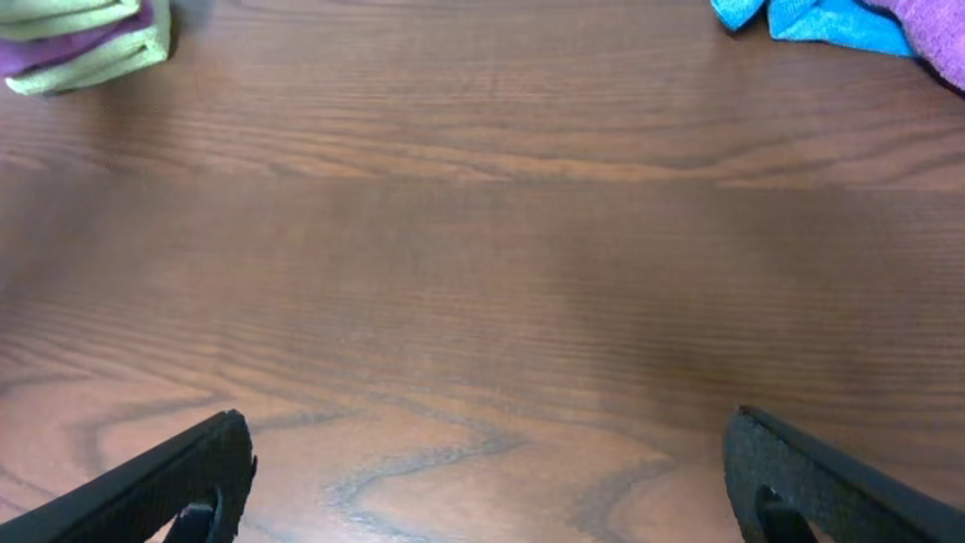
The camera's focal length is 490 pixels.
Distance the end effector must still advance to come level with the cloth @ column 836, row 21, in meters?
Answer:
0.323 meters
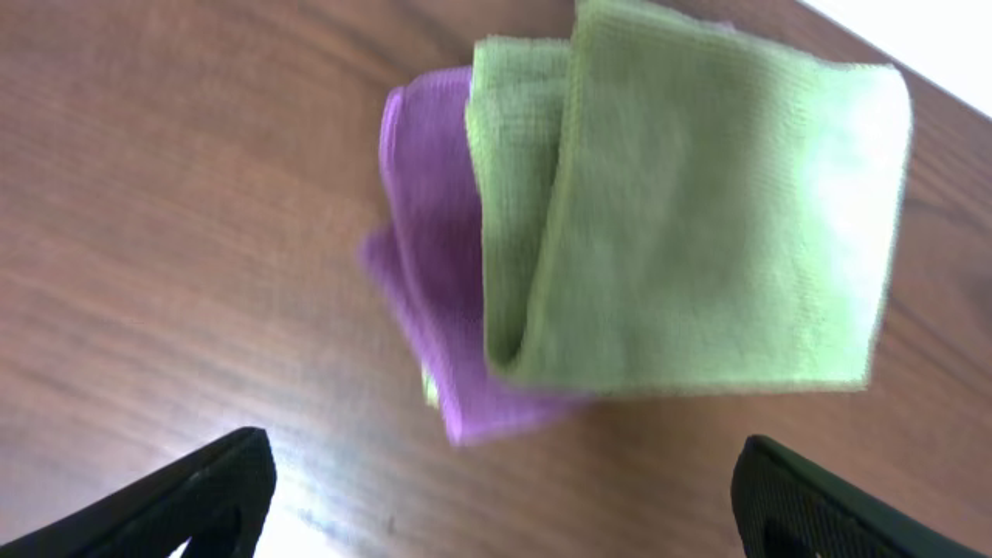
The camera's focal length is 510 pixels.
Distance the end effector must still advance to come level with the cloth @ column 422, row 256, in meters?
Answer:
0.084 meters
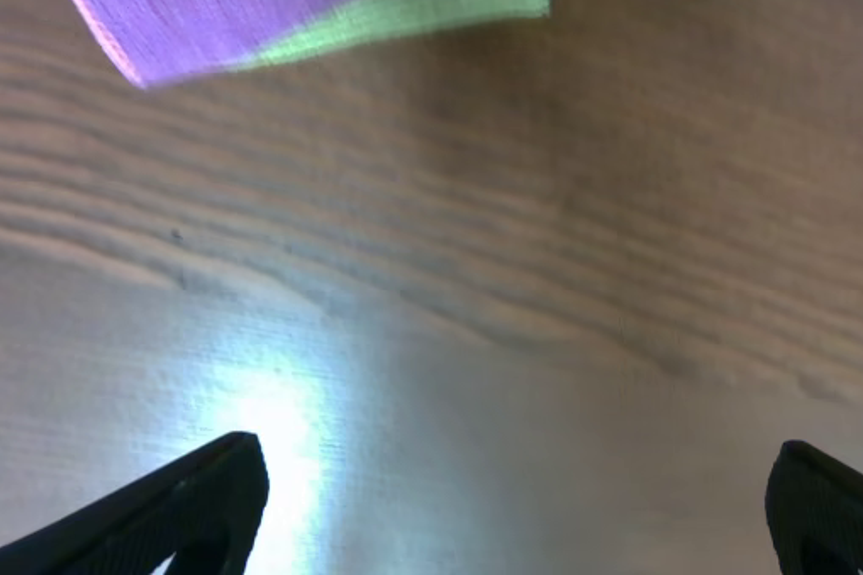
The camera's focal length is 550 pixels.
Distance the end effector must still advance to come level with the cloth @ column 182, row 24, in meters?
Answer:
0.108 meters
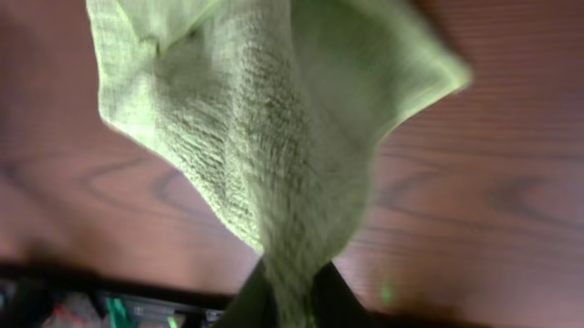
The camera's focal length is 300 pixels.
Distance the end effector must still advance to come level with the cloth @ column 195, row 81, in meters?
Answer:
0.145 meters
